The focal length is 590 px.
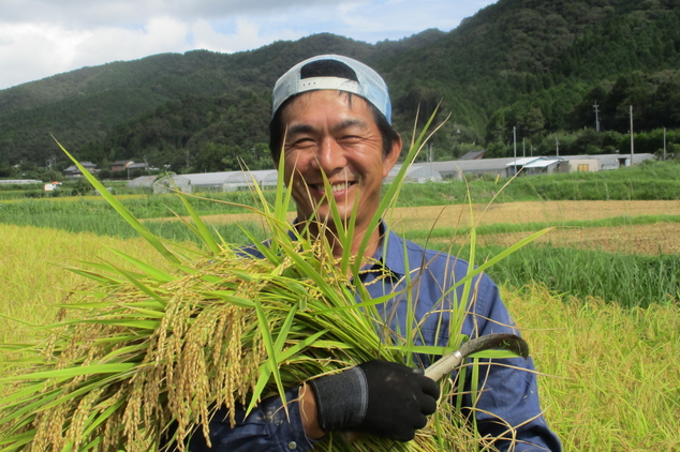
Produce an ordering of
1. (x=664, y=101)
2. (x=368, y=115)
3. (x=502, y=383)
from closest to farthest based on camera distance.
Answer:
(x=502, y=383)
(x=368, y=115)
(x=664, y=101)

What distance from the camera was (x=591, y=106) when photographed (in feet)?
265

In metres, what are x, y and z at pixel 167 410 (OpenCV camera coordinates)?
(-0.30, 0.32, 1.00)

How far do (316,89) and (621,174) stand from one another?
3876 centimetres

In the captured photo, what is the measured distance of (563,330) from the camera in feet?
13.5

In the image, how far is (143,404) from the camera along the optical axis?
3.22 ft

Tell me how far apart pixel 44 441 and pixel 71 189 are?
52255 mm

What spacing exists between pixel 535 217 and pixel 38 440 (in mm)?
18507

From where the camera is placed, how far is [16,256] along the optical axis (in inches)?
331

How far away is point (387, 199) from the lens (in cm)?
117

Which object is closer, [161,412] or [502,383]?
[161,412]

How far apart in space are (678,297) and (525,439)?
17.1 ft

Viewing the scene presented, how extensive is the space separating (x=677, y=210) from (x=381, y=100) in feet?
71.0

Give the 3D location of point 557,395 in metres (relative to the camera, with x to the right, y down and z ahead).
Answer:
(1.12, 0.88, 3.15)

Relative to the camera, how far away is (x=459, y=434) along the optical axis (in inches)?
48.2

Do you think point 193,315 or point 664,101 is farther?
point 664,101

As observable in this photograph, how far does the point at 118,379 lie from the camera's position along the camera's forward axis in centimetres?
99

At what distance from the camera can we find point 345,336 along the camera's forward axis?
3.67ft

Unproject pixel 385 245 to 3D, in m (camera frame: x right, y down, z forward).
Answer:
(0.11, 0.05, 1.43)

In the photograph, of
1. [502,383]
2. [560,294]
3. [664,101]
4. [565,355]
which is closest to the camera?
[502,383]

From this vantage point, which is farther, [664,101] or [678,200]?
[664,101]

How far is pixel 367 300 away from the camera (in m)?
1.08

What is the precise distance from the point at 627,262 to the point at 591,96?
83937 millimetres
